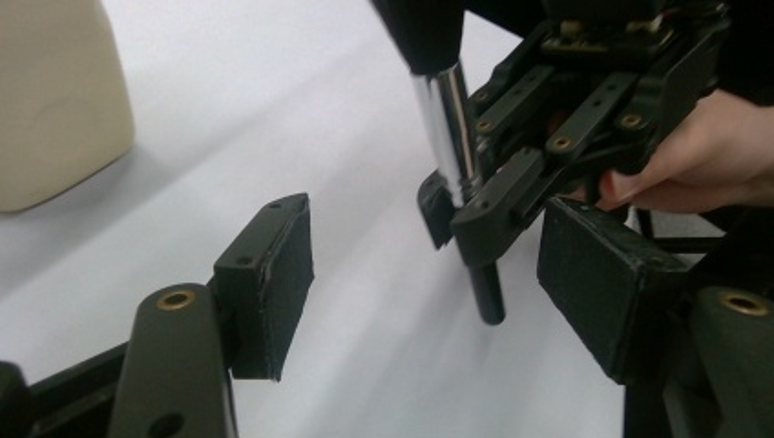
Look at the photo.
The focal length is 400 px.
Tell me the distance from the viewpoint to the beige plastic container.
17 centimeters
